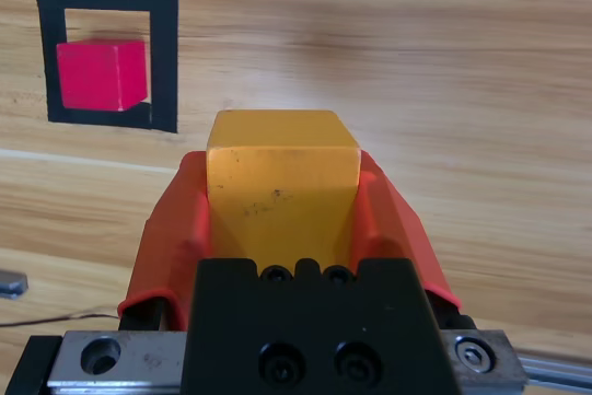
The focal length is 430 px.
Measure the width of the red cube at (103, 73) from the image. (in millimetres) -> It's about 55 mm across.
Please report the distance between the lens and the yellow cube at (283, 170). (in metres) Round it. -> Roughly 0.12 m.
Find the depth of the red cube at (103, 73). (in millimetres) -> The red cube at (103, 73) sits about 261 mm away.
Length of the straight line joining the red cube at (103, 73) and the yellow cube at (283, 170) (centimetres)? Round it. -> The distance is about 18 cm.
